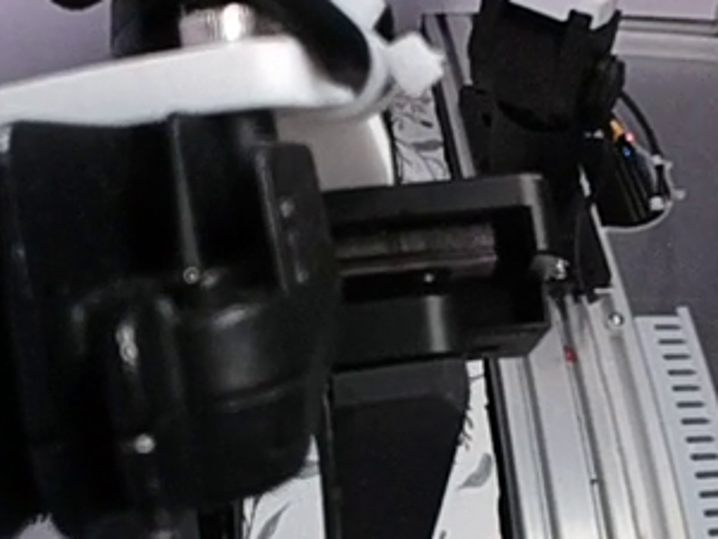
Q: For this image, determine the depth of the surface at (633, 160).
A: Roughly 561 millimeters.
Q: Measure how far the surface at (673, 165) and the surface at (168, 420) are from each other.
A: Roughly 589 millimeters.
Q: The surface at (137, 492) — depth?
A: Roughly 43 millimeters.
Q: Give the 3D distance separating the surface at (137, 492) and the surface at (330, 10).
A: Roughly 42 millimeters.
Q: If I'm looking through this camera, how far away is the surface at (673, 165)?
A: Roughly 572 millimeters.
